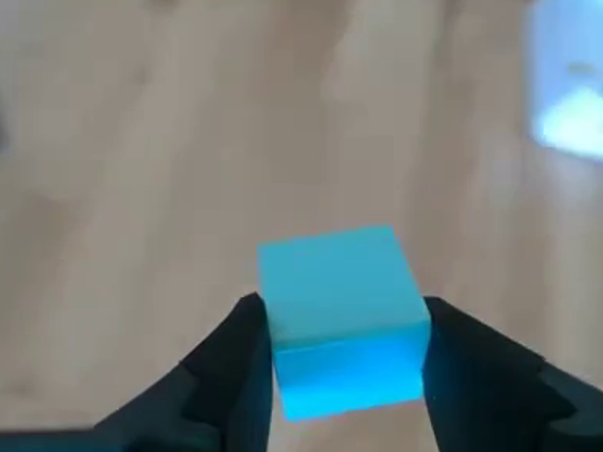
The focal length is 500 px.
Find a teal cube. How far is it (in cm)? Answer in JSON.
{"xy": [339, 319], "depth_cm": 9.5}
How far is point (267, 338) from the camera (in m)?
0.085
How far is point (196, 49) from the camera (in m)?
0.429
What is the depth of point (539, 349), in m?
0.418
